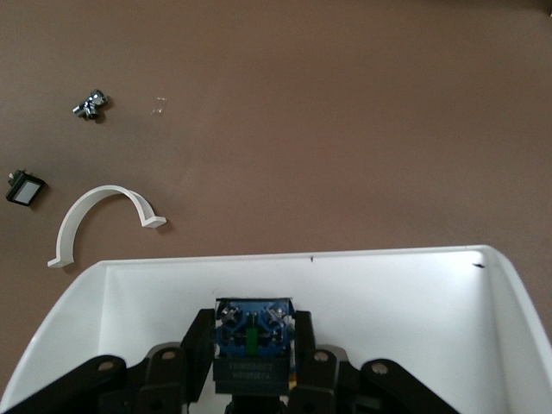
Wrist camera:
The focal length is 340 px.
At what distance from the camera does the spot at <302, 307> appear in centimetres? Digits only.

18.6

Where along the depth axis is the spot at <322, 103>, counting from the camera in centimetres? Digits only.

46.1

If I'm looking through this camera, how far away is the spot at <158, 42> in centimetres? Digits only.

57.3

